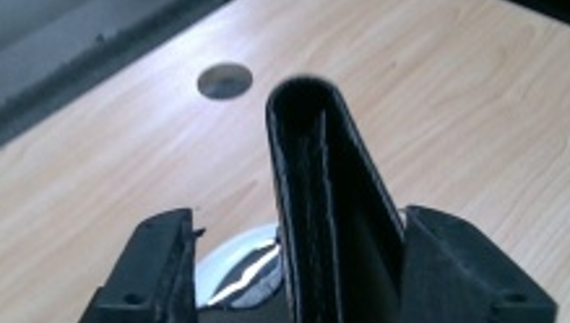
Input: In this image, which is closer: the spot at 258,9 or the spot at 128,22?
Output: the spot at 258,9
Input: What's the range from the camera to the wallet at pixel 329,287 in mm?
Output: approx. 150 mm
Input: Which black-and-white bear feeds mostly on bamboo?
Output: The giant panda
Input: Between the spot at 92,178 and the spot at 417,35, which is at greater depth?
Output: the spot at 417,35
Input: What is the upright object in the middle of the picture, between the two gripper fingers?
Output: It is a dark folded item that looks like a leather wallet.
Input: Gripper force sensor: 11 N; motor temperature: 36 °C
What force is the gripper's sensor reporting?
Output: The gripper's force sensor reports 11 N.
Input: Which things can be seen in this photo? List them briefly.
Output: Gripper fingers, dark folded item, table, grey disc, pale rounded object
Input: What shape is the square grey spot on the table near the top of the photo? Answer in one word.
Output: Round
